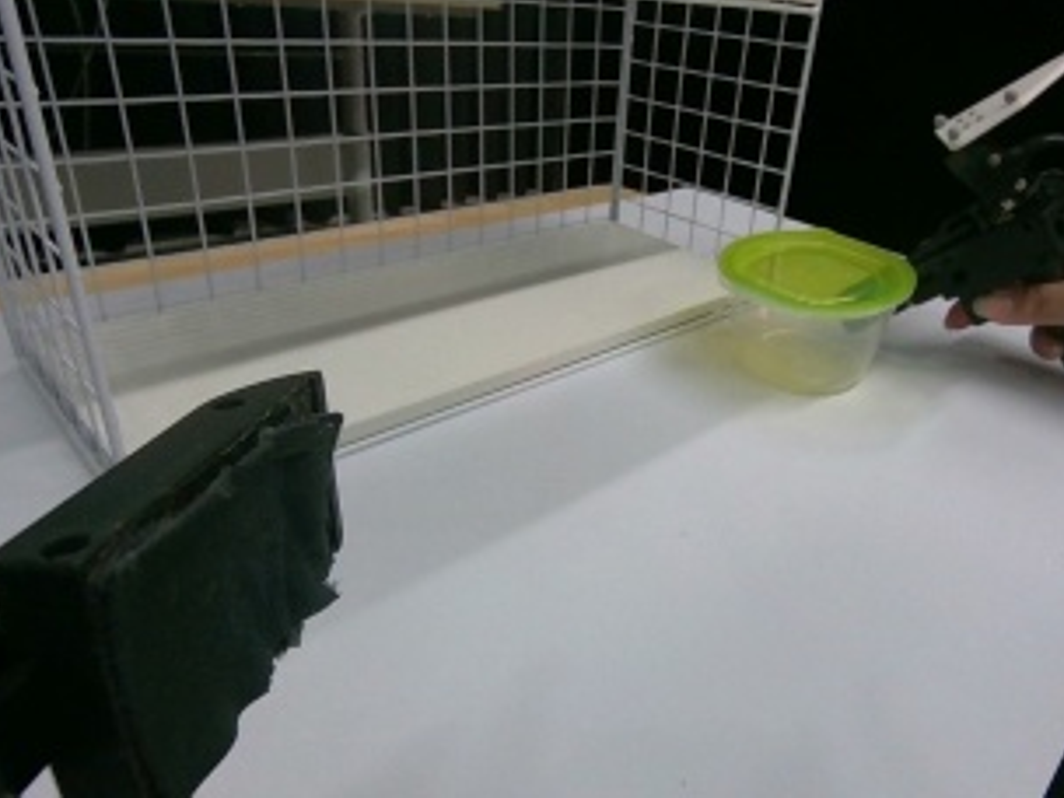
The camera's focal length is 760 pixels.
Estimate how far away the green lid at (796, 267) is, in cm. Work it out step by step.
True size ≈ 10.5 cm
Endpoints: (724, 253), (913, 291)
Size in pixels = √((913 − 724)² + (291 − 253)²) = 193 px
Distance from the camera = focal length × true size / size in pixels = 760 × 10.5 / 193 = 41.3 cm
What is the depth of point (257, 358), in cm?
36.2
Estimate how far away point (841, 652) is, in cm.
25.7
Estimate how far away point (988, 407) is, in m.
0.43
